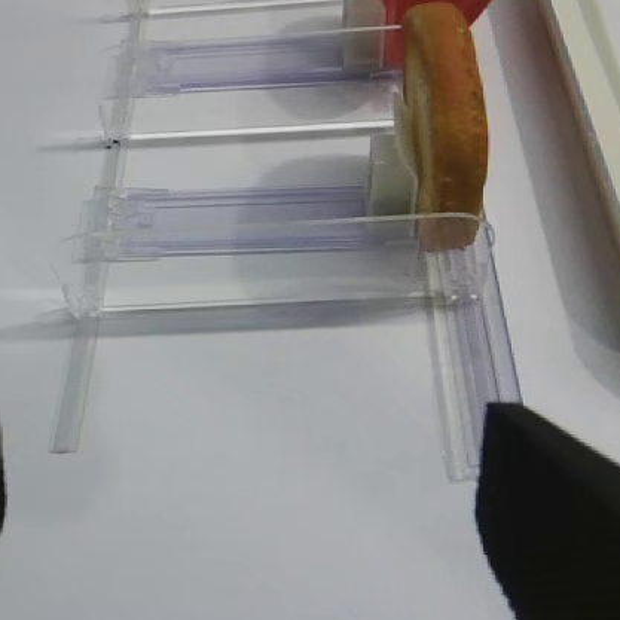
<question>Give the lateral move that would center the gripper on the brown bun @ (446, 119).
[A] 0.073 m to the left
[B] 0.073 m to the right</question>
<answer>[B] 0.073 m to the right</answer>
<question>Does the hand have to go higher or lower in its camera image to point at the brown bun @ (446, 119)?
[A] down
[B] up</question>
<answer>[B] up</answer>
<question>How far forward along the gripper's axis does the brown bun @ (446, 119) sit relative to the gripper's fingertips?
[A] 0.157 m
[B] 0.221 m</question>
<answer>[A] 0.157 m</answer>
